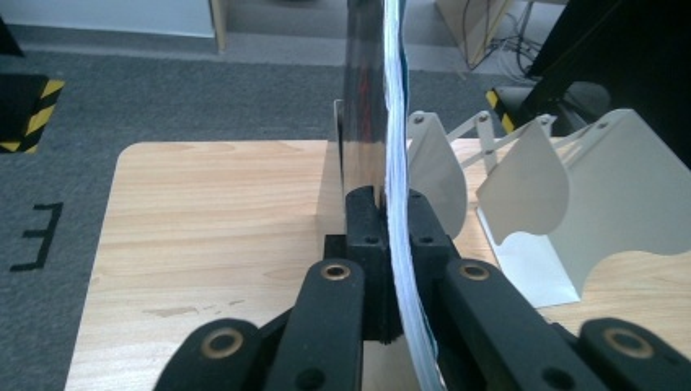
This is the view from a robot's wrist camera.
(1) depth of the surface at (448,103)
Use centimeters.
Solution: I'd say 158.7 centimeters.
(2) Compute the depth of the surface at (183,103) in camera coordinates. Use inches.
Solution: Estimated at 51.9 inches.
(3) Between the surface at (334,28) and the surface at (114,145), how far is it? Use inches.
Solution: It's about 45.0 inches.
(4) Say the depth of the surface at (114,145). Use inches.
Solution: The surface at (114,145) sits about 45.9 inches away.
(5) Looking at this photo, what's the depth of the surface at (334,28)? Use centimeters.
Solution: About 175.5 centimeters.
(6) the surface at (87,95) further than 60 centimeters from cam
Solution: yes
